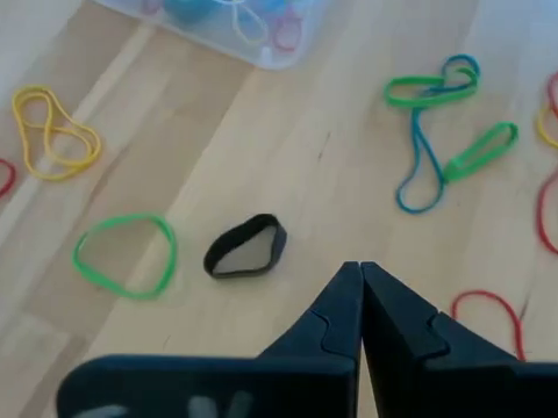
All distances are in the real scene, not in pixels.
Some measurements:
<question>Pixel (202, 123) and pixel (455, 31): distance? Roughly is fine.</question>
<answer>Estimated: 22cm.</answer>
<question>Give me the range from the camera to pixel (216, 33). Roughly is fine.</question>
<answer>Estimated at 29cm.</answer>
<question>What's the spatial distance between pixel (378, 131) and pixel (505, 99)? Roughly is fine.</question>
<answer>Close to 11cm.</answer>
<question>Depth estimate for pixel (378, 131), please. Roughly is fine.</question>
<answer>About 27cm from the camera.</answer>
